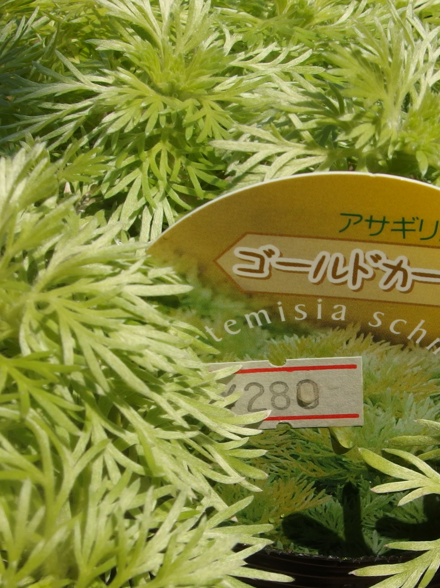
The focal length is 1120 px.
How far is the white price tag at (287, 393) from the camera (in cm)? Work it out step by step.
Opposite edges: (227, 388), (363, 384)
Physical span ≈ 1.8 cm
Span in the image = sqrt((363 - 227)^2 + (388 - 384)^2) = 136 px
Depth = focal length * physical span / span in the image = 1120 * 1.8 / 136 = 14.8 cm
